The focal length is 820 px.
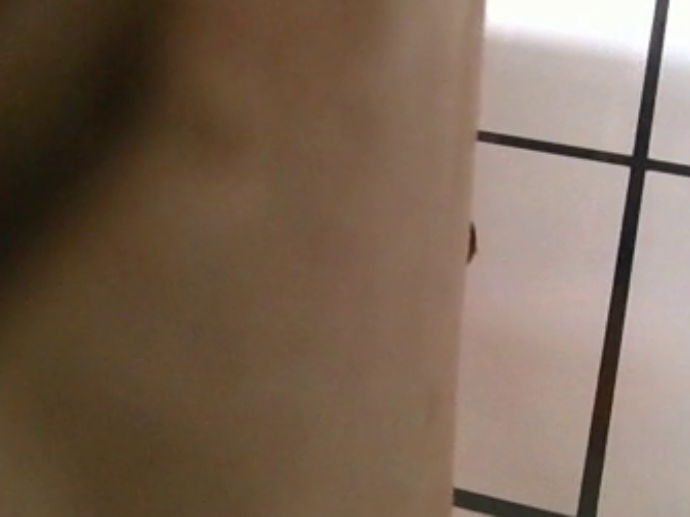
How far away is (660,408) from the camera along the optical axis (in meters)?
0.173

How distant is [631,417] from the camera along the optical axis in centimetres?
17.3

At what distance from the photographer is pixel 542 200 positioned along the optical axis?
0.208 meters

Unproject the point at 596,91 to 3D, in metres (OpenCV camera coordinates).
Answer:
(0.071, -0.047, 0.228)

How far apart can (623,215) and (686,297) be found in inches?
1.07

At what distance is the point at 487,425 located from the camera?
175mm

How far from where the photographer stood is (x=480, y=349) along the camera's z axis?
18.6cm

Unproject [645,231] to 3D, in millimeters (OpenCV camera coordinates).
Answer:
(75, -7, 200)

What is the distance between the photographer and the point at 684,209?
202 millimetres

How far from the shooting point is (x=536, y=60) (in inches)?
9.33

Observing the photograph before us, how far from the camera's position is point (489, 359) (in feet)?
0.604

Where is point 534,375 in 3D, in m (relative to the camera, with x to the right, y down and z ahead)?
(0.043, 0.026, 0.181)

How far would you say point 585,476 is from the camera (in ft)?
0.545
